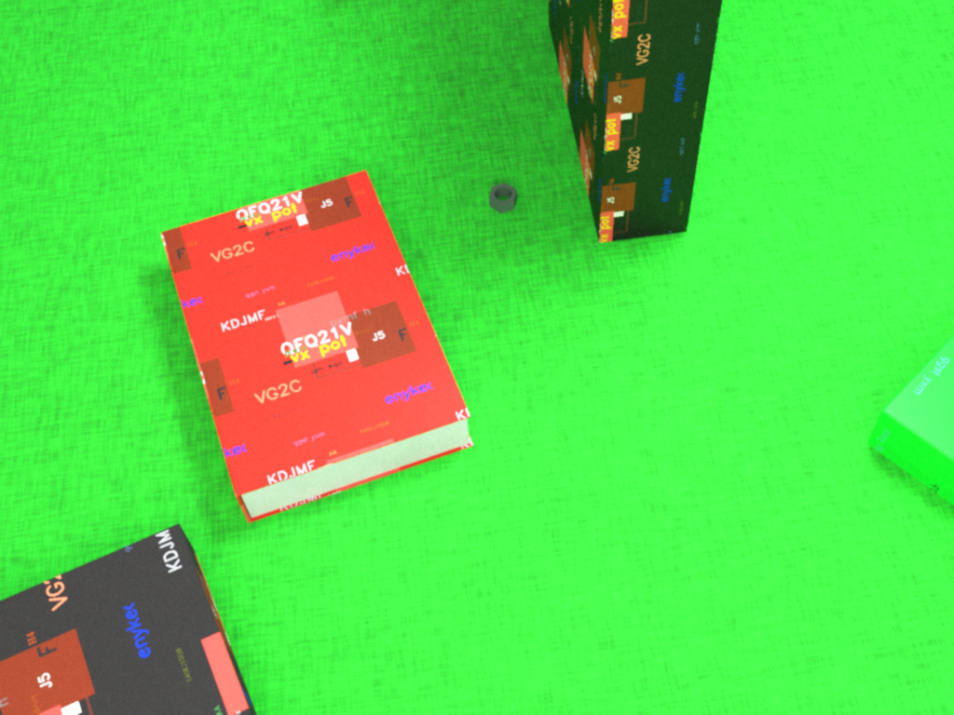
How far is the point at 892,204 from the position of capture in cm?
75.0

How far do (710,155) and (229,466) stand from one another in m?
0.365

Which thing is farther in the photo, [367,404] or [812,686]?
[367,404]

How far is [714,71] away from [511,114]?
0.141 metres

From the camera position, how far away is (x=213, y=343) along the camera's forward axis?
2.223ft

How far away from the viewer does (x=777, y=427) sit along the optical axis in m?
0.668

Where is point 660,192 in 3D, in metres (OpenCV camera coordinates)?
(0.107, -0.097, 0.710)

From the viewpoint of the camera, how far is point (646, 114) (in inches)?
25.80

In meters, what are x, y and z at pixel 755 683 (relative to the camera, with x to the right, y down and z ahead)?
(0.135, 0.159, 0.591)

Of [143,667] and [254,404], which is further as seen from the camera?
[254,404]

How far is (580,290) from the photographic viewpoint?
0.725 meters

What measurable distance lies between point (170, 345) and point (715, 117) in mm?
377

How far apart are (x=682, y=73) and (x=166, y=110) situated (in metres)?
0.371

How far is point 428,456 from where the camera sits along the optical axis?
66.7 cm

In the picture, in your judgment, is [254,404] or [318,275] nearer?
[254,404]

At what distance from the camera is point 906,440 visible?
2.070ft

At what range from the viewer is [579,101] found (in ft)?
2.461

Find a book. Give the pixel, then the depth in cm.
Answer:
[313, 345], 67.3 cm
